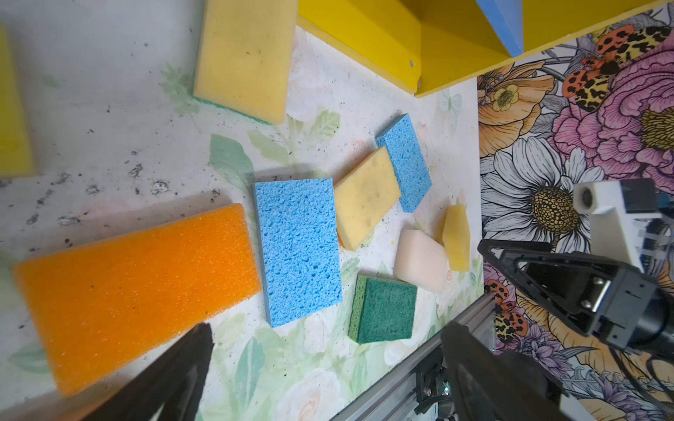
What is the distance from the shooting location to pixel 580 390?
53.3cm

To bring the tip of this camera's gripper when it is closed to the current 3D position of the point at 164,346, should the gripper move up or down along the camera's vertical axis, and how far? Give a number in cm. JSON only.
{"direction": "down", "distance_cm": 4.4}

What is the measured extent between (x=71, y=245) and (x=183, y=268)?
0.060 meters

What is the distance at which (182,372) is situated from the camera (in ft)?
0.244

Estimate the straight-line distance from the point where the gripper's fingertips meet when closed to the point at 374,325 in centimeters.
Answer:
22.1

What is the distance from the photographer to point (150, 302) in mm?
146

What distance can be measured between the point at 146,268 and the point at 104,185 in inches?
2.20

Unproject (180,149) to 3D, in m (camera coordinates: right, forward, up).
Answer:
(-0.110, 0.176, 0.037)

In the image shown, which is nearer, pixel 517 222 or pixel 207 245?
pixel 207 245

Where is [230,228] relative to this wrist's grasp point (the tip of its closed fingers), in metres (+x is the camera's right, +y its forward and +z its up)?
(-0.073, 0.085, 0.032)

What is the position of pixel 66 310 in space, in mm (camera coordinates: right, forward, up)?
(-137, 124, -53)

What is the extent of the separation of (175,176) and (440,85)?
37.6 cm

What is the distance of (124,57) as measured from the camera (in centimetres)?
15.7

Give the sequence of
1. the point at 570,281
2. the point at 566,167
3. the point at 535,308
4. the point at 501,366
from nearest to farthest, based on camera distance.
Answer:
1. the point at 501,366
2. the point at 570,281
3. the point at 566,167
4. the point at 535,308

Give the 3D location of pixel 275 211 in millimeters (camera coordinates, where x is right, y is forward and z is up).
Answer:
(-47, 210, -7)

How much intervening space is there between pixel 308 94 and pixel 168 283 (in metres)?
0.204

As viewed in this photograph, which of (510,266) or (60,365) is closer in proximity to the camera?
(60,365)

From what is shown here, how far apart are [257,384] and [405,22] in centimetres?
47.0

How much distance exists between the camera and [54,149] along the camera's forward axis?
0.445 feet

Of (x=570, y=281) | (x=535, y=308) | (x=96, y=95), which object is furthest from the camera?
(x=535, y=308)

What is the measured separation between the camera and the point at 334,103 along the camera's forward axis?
0.280m

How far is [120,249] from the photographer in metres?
0.138

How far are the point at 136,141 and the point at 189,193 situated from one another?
45 mm

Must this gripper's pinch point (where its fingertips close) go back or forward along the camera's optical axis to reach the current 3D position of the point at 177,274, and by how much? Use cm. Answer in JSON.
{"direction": "forward", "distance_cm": 6.2}

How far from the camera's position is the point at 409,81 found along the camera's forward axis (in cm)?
36.6

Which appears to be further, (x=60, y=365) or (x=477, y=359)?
(x=60, y=365)

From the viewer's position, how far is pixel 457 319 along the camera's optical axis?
19.26 inches
